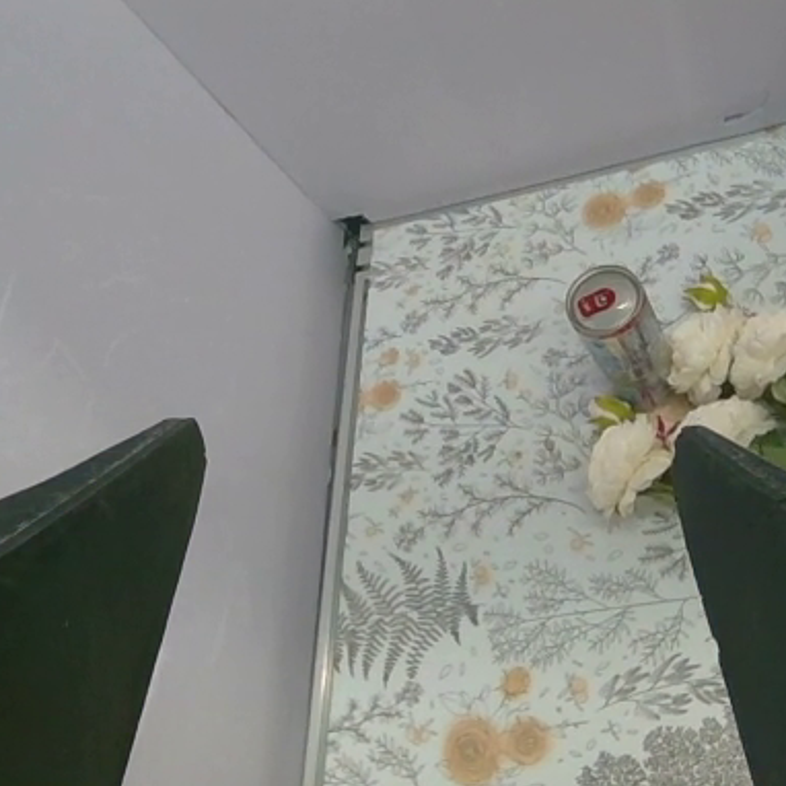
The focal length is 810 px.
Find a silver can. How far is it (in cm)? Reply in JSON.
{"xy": [608, 305], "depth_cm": 52.2}
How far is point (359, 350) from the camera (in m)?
0.770
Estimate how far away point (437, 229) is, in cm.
79.5
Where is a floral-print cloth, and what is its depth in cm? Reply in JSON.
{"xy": [529, 686], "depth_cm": 56.6}
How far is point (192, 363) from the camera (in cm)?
60.9
